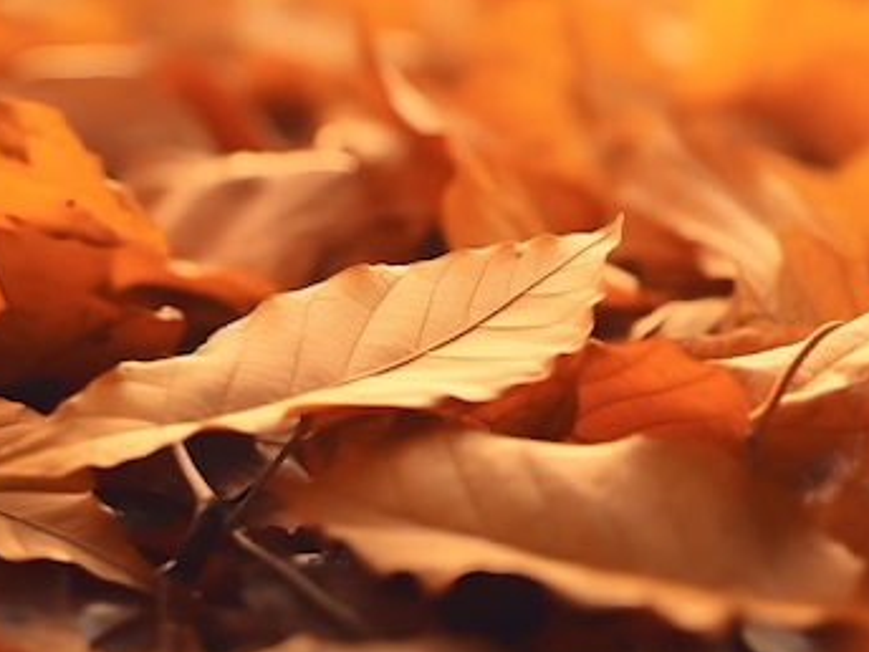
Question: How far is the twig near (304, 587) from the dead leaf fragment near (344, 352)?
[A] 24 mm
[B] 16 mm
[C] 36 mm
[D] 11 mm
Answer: [C]

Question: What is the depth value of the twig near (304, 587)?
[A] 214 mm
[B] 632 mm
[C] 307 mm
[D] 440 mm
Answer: [C]

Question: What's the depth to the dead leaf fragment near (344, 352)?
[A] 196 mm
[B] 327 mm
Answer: [B]

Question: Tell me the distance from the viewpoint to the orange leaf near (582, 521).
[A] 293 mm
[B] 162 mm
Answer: [A]

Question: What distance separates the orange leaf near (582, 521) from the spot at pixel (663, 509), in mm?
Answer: 10 mm

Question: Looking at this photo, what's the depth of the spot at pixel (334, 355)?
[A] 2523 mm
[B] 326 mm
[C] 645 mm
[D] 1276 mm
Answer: [B]

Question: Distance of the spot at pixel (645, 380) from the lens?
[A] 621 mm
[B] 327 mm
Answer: [B]

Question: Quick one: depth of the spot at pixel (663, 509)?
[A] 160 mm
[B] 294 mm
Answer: [B]

